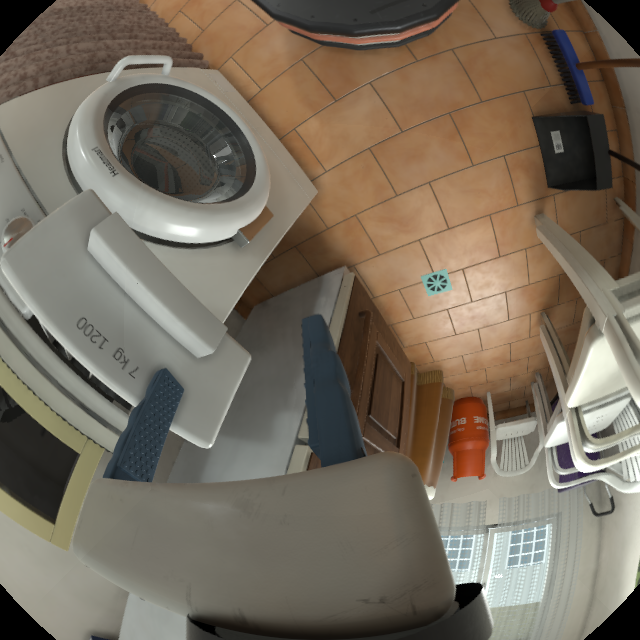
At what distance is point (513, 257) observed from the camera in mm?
745

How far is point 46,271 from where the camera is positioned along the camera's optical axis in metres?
0.087

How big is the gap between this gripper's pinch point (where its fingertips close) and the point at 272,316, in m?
0.914

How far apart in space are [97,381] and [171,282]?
0.303 meters

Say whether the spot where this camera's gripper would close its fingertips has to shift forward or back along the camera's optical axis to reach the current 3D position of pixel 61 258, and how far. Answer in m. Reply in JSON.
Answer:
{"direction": "back", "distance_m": 0.039}

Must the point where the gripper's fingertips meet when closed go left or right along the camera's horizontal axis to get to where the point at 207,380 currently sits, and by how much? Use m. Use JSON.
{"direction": "left", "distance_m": 0.081}

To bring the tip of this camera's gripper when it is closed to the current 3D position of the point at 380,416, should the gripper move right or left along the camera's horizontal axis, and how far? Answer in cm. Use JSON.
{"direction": "right", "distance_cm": 20.0}

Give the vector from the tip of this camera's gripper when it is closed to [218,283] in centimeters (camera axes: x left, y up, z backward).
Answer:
(15.5, 6.6, -23.6)

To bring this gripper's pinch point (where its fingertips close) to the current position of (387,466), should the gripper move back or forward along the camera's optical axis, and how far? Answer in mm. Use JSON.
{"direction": "back", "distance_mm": 92}

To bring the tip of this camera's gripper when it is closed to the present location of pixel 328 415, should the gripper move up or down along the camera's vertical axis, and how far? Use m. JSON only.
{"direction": "down", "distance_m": 0.021}

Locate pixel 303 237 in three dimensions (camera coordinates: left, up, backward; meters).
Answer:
(0.065, 0.324, -0.944)

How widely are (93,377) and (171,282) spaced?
30.3 centimetres

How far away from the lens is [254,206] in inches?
16.40

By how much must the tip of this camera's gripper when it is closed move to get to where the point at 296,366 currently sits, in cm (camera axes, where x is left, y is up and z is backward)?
(6.0, -12.3, -56.0)

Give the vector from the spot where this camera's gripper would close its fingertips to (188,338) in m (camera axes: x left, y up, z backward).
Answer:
(0.084, -0.005, -0.020)

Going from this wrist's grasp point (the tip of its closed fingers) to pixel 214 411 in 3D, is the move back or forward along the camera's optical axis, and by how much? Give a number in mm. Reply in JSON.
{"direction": "forward", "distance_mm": 37}

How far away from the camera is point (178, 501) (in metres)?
0.048

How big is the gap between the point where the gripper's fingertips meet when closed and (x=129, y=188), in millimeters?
306

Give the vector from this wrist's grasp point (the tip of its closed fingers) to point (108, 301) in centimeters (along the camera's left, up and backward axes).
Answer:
(13.5, 2.1, 1.1)

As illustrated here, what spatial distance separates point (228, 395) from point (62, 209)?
0.656 feet
